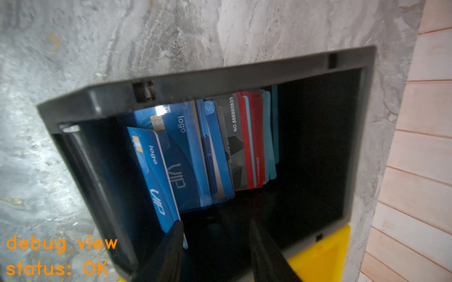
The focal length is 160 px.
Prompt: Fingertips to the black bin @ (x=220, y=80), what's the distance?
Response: approximately 7.9cm

